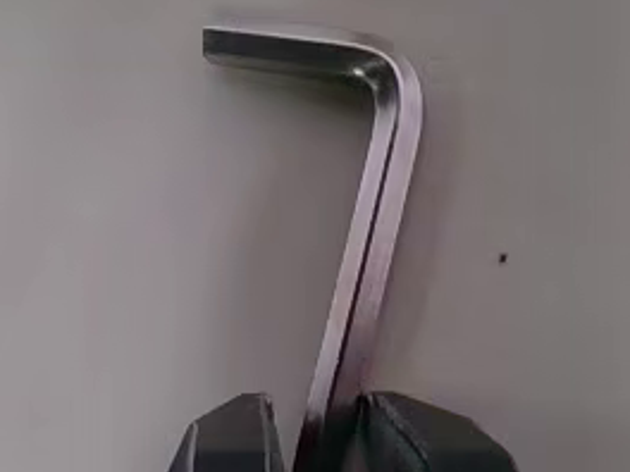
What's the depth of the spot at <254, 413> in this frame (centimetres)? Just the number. 8.6
